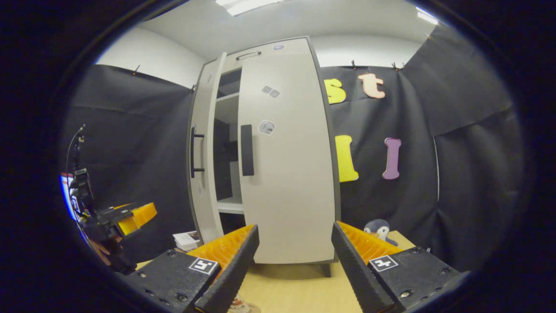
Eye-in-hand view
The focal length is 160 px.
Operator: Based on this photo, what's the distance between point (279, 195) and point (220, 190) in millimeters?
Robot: ~415 mm
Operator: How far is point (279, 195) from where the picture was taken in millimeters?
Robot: ~408 mm
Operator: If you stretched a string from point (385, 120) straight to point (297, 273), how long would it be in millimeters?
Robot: ~1050 mm
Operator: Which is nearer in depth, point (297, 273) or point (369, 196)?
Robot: point (297, 273)
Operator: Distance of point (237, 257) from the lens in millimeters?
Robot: ~85 mm
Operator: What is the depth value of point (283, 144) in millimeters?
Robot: ~422 mm
